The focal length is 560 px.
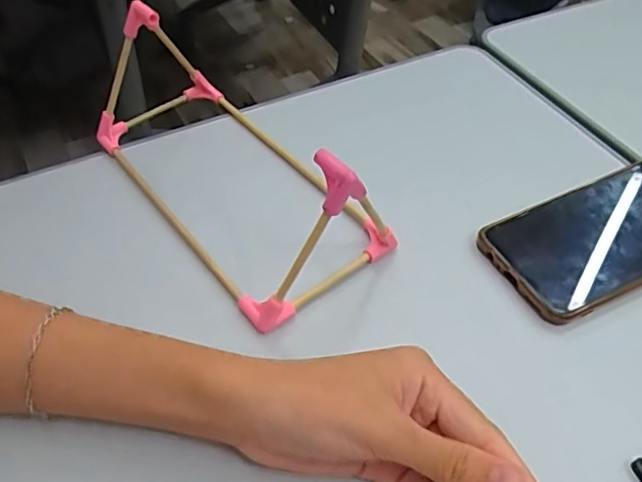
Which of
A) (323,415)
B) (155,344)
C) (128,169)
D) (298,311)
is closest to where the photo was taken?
(323,415)

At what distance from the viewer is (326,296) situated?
0.347 metres

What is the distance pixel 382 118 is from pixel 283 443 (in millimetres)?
316

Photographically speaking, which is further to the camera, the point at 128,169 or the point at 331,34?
the point at 331,34

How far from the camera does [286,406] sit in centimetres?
24.2

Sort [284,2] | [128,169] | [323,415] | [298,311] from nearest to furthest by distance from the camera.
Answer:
[323,415], [298,311], [128,169], [284,2]

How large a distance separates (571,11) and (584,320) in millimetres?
344

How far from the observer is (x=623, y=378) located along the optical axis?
0.327 meters

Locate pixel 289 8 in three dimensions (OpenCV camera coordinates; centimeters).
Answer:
(-10.9, -75.2, 180.2)

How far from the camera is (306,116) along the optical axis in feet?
1.545

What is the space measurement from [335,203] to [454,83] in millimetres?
242

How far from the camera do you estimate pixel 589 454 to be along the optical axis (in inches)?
12.09

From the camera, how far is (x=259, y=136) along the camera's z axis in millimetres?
429

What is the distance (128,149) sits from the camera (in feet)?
1.381

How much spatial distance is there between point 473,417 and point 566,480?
92mm

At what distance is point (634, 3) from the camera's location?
0.581 meters

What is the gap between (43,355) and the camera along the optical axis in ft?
0.843

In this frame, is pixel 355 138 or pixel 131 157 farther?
pixel 355 138

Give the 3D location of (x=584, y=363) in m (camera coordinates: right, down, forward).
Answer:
(0.144, 0.068, 0.333)

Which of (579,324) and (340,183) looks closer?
(340,183)

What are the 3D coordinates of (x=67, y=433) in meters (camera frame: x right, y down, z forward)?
(-0.133, 0.100, 0.280)

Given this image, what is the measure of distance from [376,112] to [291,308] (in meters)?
0.222

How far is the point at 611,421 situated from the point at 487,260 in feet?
0.361
